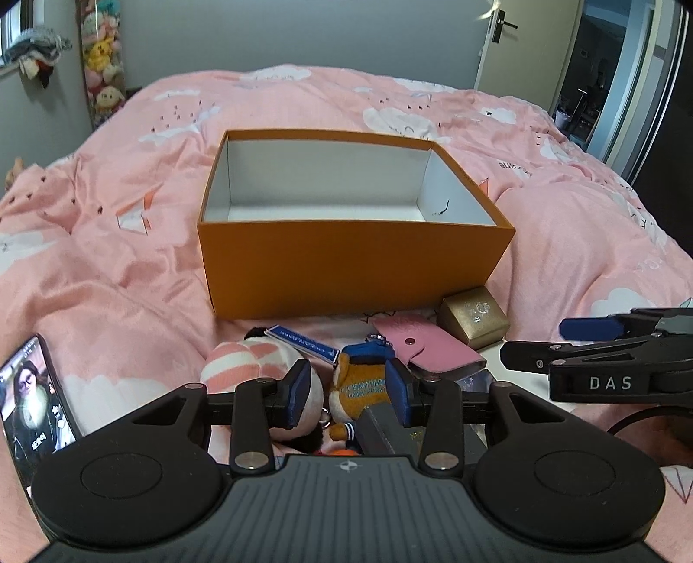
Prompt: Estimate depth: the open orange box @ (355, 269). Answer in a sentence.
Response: The open orange box @ (355, 269) sits 0.289 meters from the camera.

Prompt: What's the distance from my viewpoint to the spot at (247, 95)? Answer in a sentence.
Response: The spot at (247, 95) is at a depth of 0.574 meters.

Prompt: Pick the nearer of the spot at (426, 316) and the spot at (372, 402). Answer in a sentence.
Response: Between the spot at (426, 316) and the spot at (372, 402), the one that comes first in depth is the spot at (372, 402).

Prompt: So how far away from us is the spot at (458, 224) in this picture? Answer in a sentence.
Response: The camera depth at the spot at (458, 224) is 0.274 meters.

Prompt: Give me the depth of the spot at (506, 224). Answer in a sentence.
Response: The range from the camera to the spot at (506, 224) is 0.301 meters.

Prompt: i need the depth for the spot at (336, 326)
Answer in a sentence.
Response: Measured from the camera, the spot at (336, 326) is 0.313 meters away.

